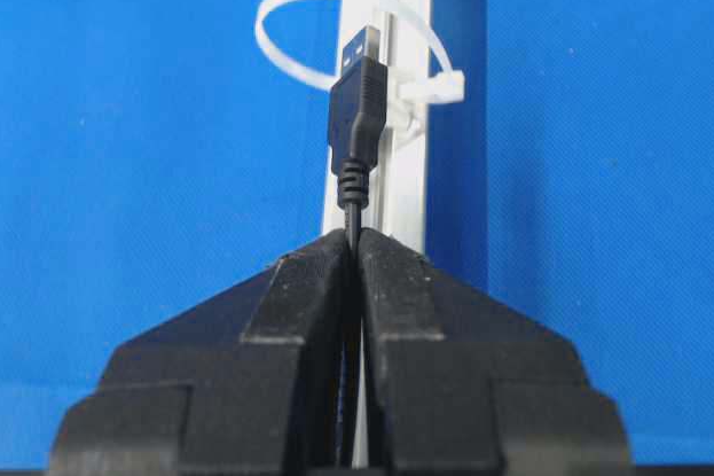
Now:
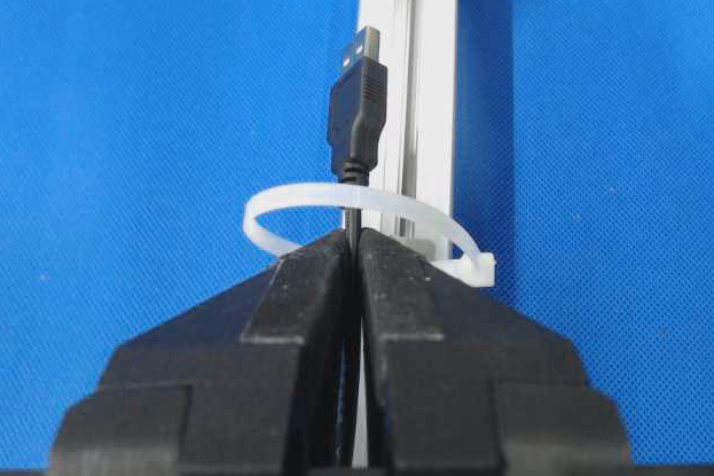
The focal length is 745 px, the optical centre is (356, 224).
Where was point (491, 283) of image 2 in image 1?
[462, 96]
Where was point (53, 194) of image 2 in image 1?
[93, 61]
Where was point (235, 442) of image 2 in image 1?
on the gripper
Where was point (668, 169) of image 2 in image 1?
[621, 35]
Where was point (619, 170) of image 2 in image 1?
[578, 37]
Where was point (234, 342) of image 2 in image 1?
on the gripper
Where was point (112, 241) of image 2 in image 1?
[145, 97]
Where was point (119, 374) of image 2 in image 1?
on the gripper
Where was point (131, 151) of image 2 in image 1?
[159, 27]
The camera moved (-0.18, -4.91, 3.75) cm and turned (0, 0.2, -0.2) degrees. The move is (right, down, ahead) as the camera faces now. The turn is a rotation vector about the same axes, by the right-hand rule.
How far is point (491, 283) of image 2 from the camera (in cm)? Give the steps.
In image 1: (462, 96)
Lens distortion: small
With the camera's turn undone = (462, 96) rotated by (0, -0.2, 0.2) degrees = (460, 96)
Shift in y = 96 - 283 = -187 px
Pixels from centre = 96 - 224 = -128 px
Depth = (focal length * move down - pixels from centre * move ahead) / shift = (745 * (-4.91) - (-128) * 3.75) / (-187) = (-3657.95 - (-480)) / (-187) = -3177.95 / (-187) = 17.0 cm
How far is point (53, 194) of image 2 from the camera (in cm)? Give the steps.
In image 1: (93, 61)
Lens distortion: small
With the camera's turn undone = (93, 61) rotated by (0, -0.2, 0.2) degrees = (91, 60)
Shift in y = 60 - 194 = -134 px
Pixels from centre = 60 - 224 = -164 px
Depth = (focal length * move down - pixels from centre * move ahead) / shift = (745 * (-4.91) - (-164) * 3.75) / (-134) = (-3657.95 - (-615)) / (-134) = -3042.95 / (-134) = 22.7 cm
